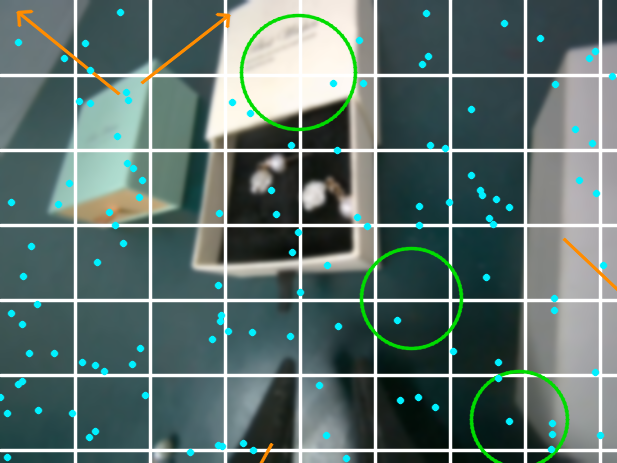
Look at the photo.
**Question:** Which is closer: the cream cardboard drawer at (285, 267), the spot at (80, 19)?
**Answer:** the cream cardboard drawer at (285, 267)

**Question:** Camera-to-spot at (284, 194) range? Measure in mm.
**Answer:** 123 mm

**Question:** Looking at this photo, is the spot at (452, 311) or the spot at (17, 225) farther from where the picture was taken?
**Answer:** the spot at (17, 225)

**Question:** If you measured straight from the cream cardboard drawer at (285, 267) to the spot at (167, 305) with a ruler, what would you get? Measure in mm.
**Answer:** 108 mm

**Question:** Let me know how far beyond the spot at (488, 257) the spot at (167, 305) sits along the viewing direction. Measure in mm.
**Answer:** 69 mm

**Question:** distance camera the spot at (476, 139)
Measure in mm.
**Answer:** 112 mm

